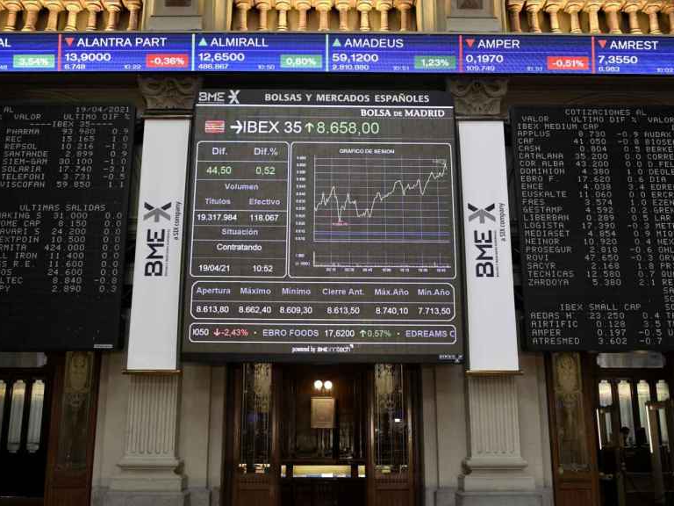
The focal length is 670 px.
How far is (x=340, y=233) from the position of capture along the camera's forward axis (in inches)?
336

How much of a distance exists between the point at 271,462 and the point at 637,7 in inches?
349

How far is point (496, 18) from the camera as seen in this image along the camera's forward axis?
9913 mm

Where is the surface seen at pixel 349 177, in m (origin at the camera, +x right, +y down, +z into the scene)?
(0.17, -1.00, 8.76)

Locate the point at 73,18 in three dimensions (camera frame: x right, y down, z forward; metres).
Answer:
(-4.09, -3.64, 10.25)

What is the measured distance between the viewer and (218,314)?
819 cm

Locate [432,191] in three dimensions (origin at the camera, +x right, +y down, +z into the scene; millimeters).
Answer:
(1247, -811, 8759)

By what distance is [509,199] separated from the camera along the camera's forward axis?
30.6 feet

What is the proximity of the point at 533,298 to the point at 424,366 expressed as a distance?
1.84 m

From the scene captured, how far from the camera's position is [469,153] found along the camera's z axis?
9.18 metres

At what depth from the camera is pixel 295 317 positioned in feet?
26.9

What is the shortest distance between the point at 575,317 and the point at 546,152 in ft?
7.39

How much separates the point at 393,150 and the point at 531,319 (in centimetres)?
281

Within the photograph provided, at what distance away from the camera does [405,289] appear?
8346 millimetres

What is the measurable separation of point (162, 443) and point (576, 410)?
561 centimetres

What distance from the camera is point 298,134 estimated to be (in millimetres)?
8898

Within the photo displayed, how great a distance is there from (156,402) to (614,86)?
8.01 metres

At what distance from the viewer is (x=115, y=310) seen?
27.3 ft
